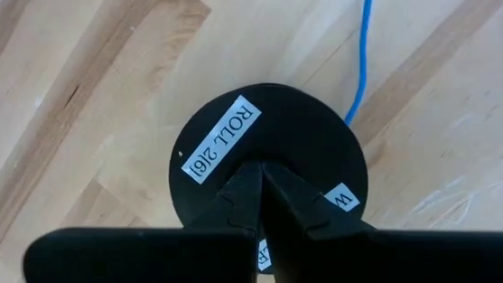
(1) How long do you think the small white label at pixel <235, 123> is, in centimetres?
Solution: 3.7 centimetres
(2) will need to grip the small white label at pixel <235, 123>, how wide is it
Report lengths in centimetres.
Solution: 1.0 centimetres
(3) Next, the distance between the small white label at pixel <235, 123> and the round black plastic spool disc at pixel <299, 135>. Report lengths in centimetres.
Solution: 2.4 centimetres
